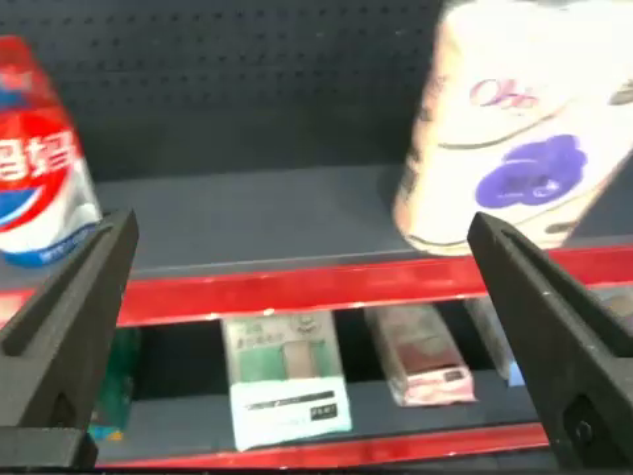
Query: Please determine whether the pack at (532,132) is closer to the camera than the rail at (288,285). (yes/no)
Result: yes
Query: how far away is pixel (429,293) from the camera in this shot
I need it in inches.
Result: 15.5 in.
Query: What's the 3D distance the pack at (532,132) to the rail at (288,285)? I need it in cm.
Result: Roughly 20.8 cm.
